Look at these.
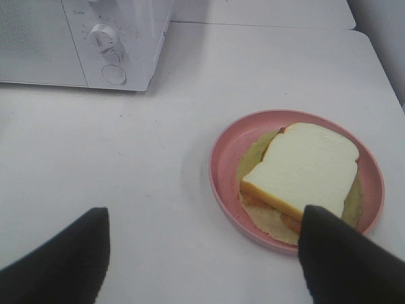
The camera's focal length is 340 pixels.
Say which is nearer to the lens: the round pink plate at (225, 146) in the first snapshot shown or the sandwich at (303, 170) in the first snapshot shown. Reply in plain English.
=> The sandwich.
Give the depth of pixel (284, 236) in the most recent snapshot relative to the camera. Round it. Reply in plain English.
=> I'd estimate 15 in.
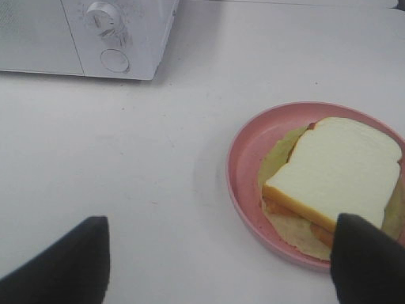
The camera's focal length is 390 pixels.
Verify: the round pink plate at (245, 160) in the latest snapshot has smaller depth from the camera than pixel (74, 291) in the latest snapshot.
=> nope
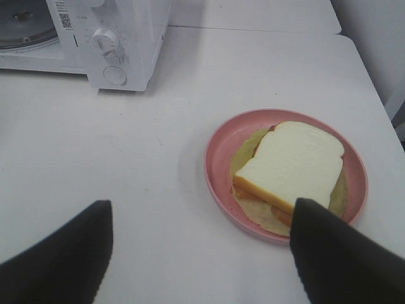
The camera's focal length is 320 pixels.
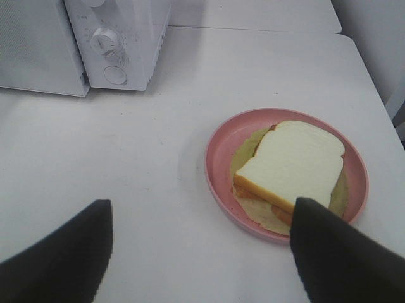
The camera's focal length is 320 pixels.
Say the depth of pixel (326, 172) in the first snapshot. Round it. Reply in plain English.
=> Roughly 15 in.
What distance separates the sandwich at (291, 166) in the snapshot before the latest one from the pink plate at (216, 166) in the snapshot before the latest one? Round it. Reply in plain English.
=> It comes to 4 in.
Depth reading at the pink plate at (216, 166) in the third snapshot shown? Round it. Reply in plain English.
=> 17 in from the camera.
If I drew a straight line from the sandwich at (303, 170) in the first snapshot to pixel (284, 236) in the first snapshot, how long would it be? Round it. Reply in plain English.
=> They're about 3 in apart.
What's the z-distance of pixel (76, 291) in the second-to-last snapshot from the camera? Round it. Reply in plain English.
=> 3 in or so.
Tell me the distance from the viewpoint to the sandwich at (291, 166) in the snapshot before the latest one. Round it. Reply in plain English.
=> Maybe 15 in.
